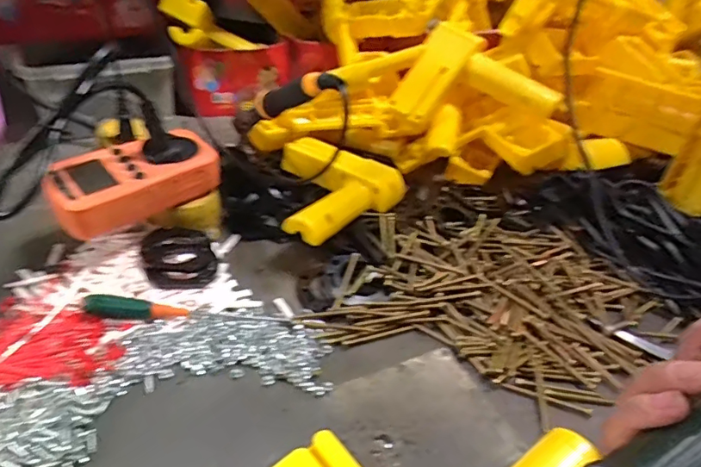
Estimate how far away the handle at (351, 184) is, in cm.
47.3
